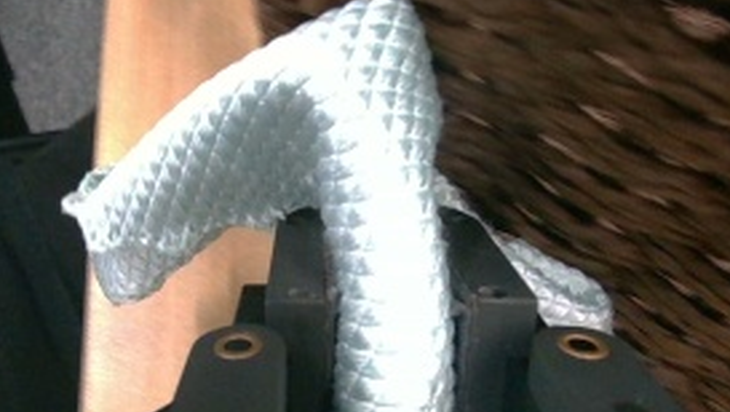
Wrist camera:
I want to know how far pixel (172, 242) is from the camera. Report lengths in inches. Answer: 3.8 inches.
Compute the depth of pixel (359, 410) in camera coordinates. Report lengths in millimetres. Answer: 74 millimetres.
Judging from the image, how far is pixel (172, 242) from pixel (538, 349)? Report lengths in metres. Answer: 0.061 metres.
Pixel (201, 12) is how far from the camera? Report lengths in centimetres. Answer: 18.7 centimetres.
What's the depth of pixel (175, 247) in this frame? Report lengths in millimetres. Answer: 98 millimetres.
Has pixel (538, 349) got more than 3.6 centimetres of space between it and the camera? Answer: Yep.
